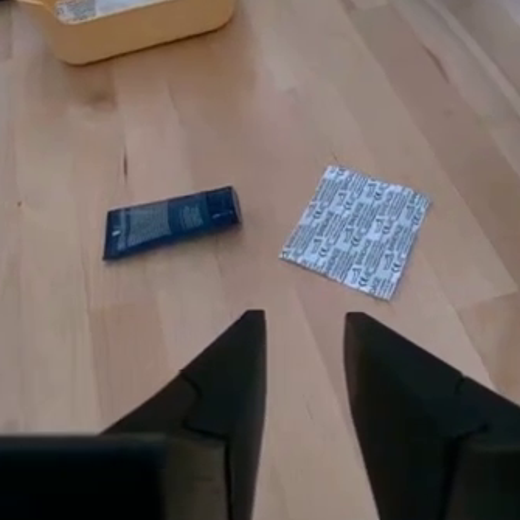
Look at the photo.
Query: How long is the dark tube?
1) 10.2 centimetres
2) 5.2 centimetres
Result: 1)
